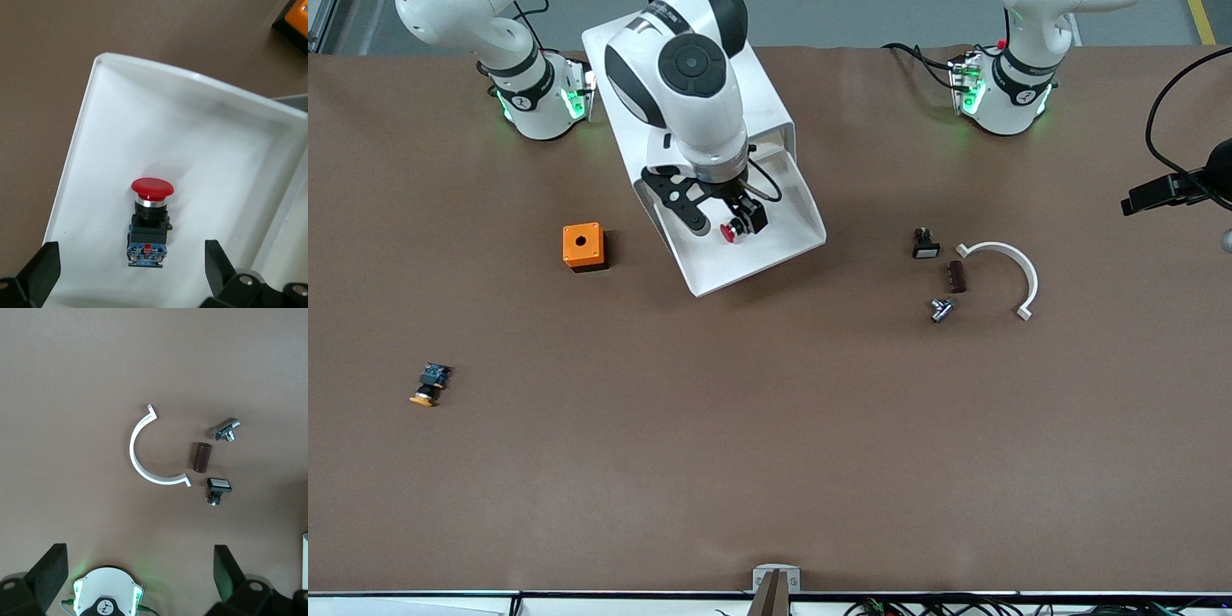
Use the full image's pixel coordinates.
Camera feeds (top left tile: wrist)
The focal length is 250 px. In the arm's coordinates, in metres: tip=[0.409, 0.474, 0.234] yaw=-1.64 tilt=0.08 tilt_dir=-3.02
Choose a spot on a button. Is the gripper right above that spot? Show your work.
Button: at (150, 221)
Going straight down, the gripper lands at: (134, 208)
Gap right in the image ≈ 0.014 m
Gap up in the image ≈ -0.010 m
Image right, in the arm's axes = (cos(yaw), sin(yaw)) = (cos(-1.64), sin(-1.64)) = (-0.069, -0.998)
Image up, in the arm's axes = (-sin(yaw), cos(yaw)) = (0.998, -0.069)
Move = gap right * image right + gap up * image up = 0.014 * (-0.069, -0.998) + (-0.010) * (0.998, -0.069) = (-0.011, -0.013) m
New position = tip + move = (0.409, 0.474) + (-0.011, -0.013) = (0.398, 0.461) m
Distance to move = sqrt((-0.011)^2 + (-0.013)^2) = 0.017 m
Lined up (within 0.02 m)? 0.017 < 0.02, so yes
